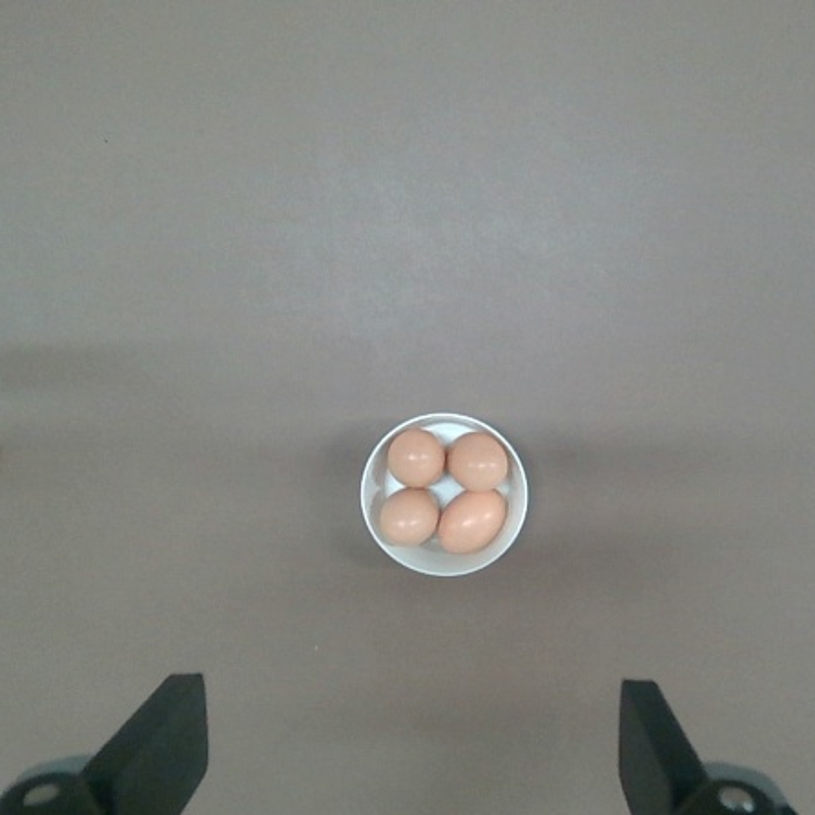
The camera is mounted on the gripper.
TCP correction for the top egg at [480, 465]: Right by 1 inch; up by 0 inches.
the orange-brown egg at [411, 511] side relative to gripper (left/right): Left.
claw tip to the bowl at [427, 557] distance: 14 inches.
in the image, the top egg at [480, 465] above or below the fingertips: Above.
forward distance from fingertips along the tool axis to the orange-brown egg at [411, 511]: 13 inches.
